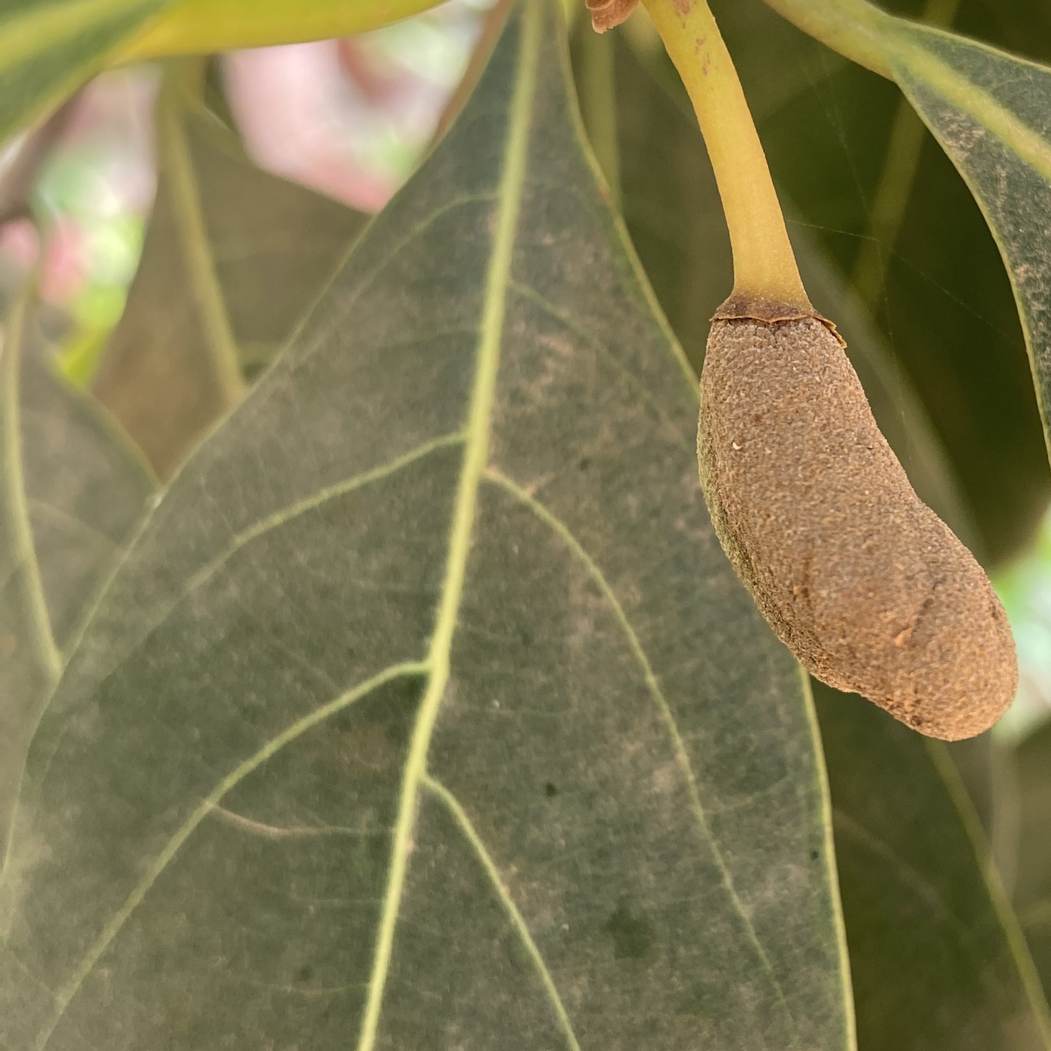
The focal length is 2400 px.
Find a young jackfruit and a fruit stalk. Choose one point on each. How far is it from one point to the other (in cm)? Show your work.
Young jackfruit: at (843, 529), depth ≈ 18.6 cm
Fruit stalk: at (712, 106), depth ≈ 21.0 cm
Gap across the image ≈ 3.9 cm
Depth gap = 21.0 - 18.6 = 2.4 cm
Straight-line distance = sqrt(gap across the image^2 + depth gap^2) = sqrt(3.9^2 + 2.4^2) = 4.6 cm
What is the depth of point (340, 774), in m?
0.240
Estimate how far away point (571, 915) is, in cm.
23.7
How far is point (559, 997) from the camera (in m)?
0.236
